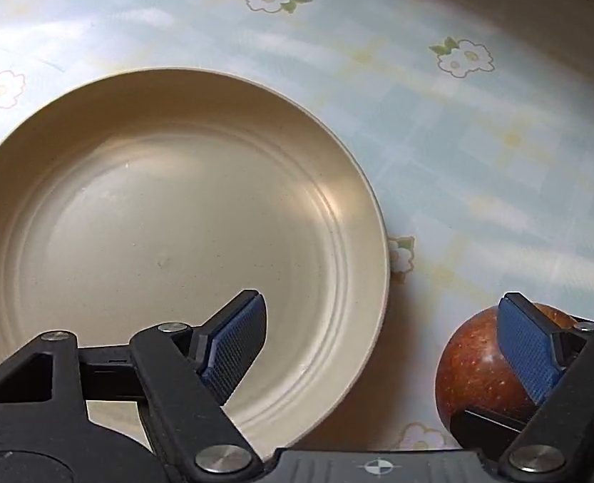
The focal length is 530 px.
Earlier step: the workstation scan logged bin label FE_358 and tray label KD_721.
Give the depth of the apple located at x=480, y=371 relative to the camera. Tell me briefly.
Roughly 169 mm from the viewpoint.

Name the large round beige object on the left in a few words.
A plate or shallow bowl

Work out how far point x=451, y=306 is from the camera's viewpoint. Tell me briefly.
Looks like 242 mm.

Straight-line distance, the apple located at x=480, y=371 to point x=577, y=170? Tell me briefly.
Somewhere around 184 mm.

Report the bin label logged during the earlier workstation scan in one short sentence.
The logged bin label was FE_358.

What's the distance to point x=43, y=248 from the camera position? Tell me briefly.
Estimated at 225 mm.

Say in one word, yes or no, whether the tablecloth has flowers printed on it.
Yes

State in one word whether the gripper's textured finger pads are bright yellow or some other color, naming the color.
Blue

